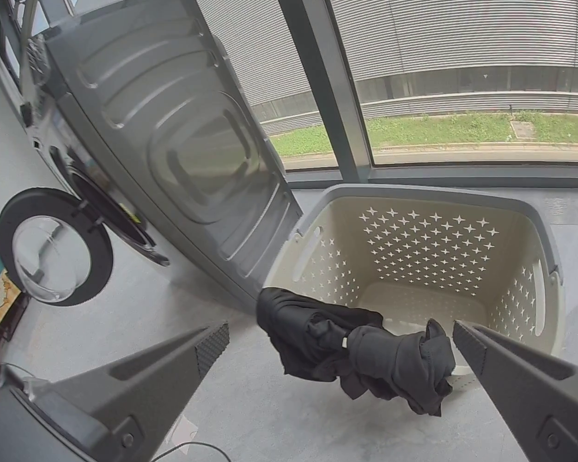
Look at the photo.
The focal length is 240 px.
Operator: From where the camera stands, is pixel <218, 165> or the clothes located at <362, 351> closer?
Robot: The clothes located at <362, 351> sits closer.
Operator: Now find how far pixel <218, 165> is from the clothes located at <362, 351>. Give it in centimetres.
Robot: Somewhere around 47.7 cm.
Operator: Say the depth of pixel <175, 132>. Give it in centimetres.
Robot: Approximately 44.6 cm.
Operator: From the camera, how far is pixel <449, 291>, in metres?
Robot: Somewhere near 0.502 m.
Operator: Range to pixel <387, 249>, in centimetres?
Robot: I'd say 50.1 cm.
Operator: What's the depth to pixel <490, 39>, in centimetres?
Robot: Maybe 35.3 cm.
